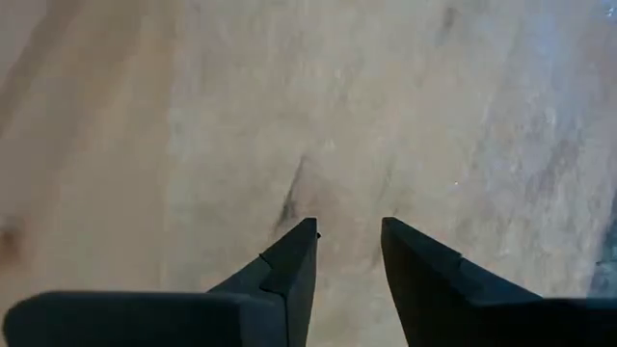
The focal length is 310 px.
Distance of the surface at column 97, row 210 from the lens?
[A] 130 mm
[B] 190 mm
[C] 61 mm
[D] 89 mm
[A]
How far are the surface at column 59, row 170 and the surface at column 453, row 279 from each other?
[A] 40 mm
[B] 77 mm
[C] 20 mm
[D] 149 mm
[D]
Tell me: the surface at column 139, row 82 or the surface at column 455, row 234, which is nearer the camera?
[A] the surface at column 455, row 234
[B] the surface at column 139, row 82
[B]
